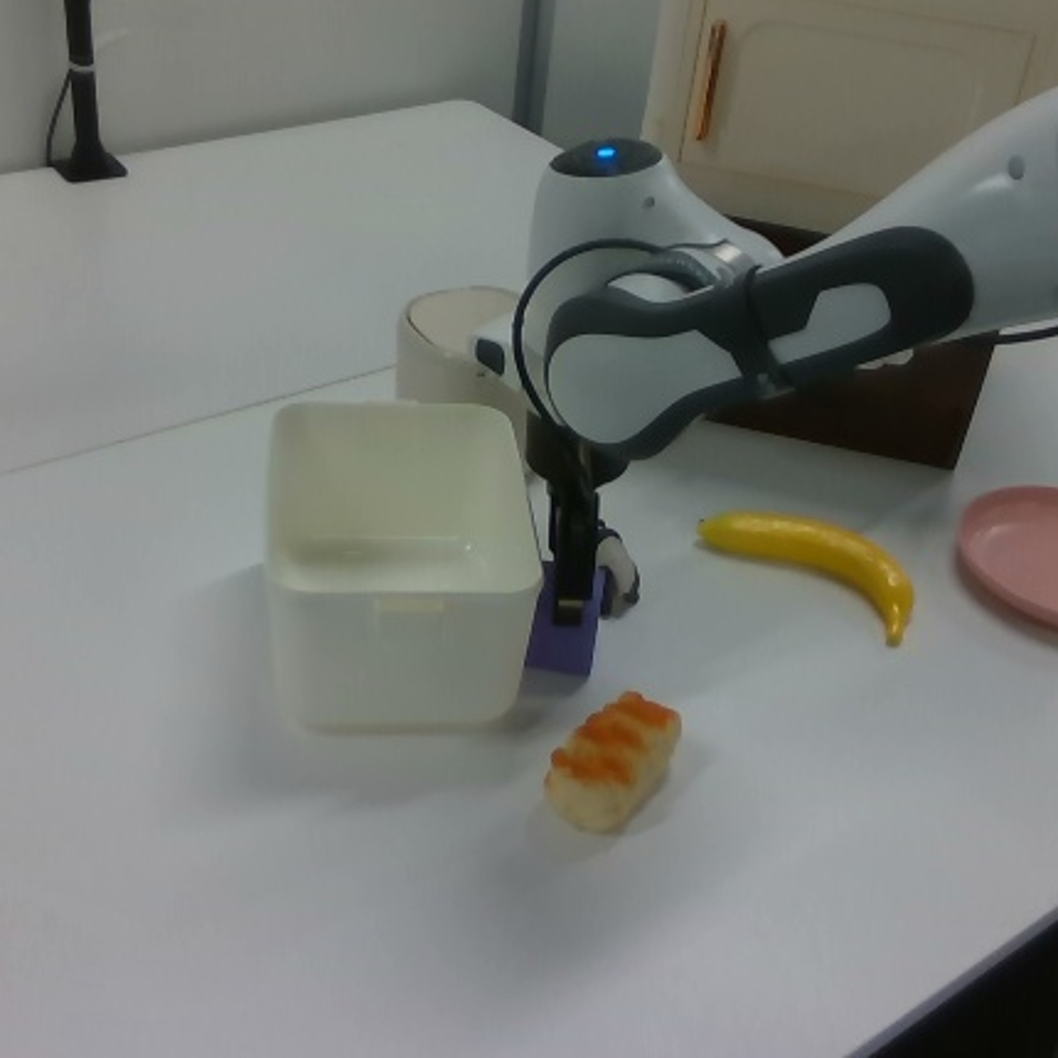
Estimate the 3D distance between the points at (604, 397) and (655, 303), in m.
0.058
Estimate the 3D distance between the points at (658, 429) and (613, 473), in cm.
19.6
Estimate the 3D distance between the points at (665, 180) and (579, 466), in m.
0.210
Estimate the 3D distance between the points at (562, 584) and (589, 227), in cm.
25.7
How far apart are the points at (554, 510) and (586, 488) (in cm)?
4.0
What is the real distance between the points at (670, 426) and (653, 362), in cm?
4.1
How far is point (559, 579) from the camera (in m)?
1.023
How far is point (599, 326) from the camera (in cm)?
82.2
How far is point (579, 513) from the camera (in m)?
1.027
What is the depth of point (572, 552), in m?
1.012
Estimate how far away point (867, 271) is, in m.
0.725
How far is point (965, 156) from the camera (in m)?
0.722
